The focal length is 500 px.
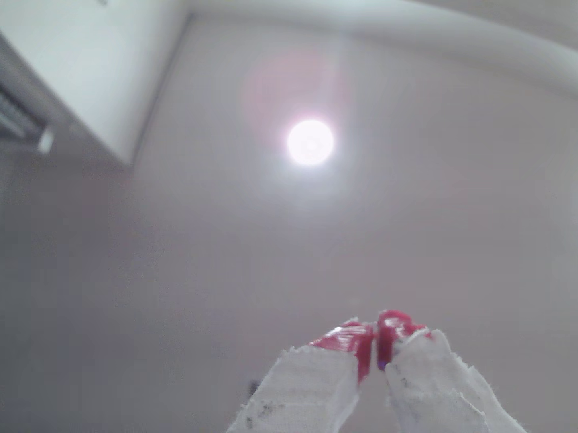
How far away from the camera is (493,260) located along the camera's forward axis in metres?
0.790

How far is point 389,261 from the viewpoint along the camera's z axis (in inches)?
31.30

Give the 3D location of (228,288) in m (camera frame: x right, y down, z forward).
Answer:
(-0.099, 0.117, 0.791)

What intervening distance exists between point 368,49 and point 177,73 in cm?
36.6

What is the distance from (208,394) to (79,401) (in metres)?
0.254

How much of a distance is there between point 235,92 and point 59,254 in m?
0.445

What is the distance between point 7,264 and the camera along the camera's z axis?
2.666 ft

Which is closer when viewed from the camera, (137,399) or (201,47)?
(137,399)

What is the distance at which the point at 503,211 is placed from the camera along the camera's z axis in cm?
81.2

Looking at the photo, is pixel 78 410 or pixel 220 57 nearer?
pixel 78 410

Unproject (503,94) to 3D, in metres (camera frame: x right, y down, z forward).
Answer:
(0.413, -0.244, 0.866)

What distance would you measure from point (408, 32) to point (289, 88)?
0.822ft

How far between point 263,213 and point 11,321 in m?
0.547

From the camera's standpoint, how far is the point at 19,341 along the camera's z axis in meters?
0.778

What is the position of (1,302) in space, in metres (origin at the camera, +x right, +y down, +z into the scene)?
(-0.581, 0.166, 0.795)

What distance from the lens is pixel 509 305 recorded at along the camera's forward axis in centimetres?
76.8

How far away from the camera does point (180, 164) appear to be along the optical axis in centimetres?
84.6

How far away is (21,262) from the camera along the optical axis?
0.812 m

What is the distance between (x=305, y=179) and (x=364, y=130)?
138 millimetres

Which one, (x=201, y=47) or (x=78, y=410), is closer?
(x=78, y=410)

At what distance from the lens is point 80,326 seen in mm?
782
